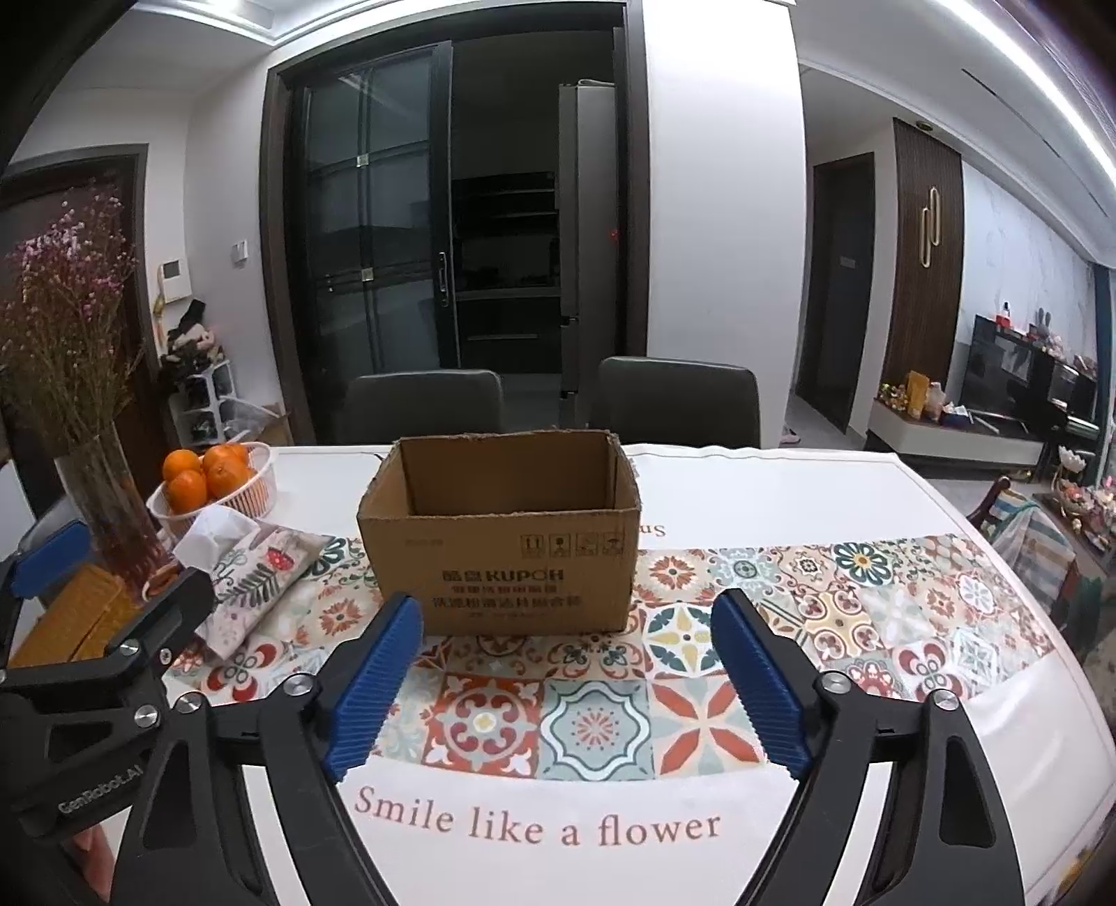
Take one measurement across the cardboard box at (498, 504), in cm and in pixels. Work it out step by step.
Actual span ≈ 20.4 cm
Edge pixels: (496, 434), (502, 636)
Span in pixels = √((502 - 496)² + (636 - 434)²) = 202 px
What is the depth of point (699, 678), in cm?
34.6
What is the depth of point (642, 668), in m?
0.36
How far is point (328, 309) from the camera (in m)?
1.53
